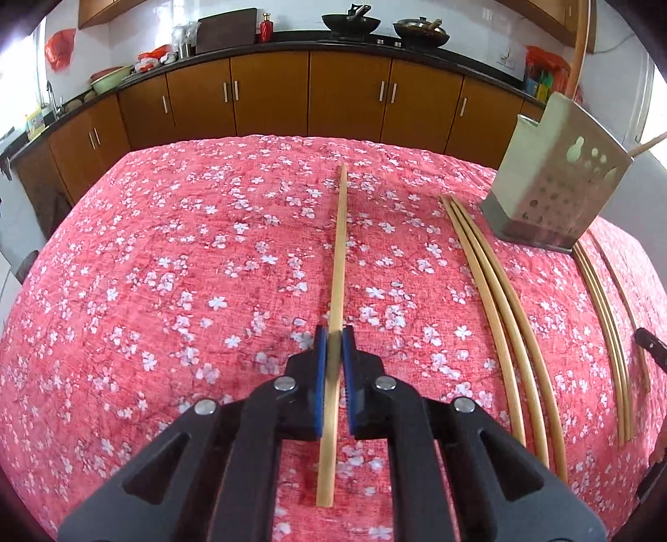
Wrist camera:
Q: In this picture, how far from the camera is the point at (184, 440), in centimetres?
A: 4.8 cm
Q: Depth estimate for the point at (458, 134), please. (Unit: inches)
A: 44.2 in
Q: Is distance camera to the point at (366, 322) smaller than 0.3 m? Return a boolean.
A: true
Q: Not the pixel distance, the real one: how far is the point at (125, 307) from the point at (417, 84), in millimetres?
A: 1337 mm
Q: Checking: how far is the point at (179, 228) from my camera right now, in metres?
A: 0.174 m
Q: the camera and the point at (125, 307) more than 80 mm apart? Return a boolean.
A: true
